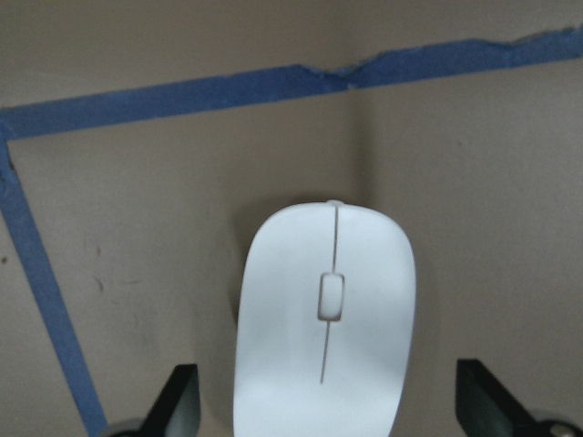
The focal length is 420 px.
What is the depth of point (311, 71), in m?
0.13
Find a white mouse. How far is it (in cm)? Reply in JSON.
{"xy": [326, 309], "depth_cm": 13.7}
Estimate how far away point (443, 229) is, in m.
0.15
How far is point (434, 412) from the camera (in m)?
0.18
